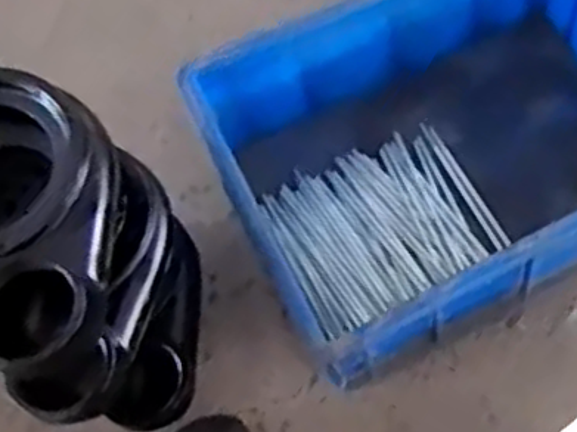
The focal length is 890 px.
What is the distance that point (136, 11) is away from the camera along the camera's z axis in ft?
3.301

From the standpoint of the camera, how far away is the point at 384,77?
0.913 metres

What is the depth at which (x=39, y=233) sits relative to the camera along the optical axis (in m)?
0.619

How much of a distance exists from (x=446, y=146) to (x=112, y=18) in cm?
38.1

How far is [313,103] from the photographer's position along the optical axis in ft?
3.032

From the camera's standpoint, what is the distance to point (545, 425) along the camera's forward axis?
810 millimetres

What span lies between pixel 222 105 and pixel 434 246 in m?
0.232

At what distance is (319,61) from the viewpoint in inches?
33.51

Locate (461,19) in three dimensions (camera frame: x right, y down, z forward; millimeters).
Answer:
(175, -196, 889)

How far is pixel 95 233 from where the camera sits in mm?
623

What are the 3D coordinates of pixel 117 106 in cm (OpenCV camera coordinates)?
(-16.4, -10.9, 96.8)

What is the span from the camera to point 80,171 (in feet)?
2.046

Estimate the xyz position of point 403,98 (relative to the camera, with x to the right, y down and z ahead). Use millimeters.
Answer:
(123, -123, 939)

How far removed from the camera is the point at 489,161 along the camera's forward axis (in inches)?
36.83
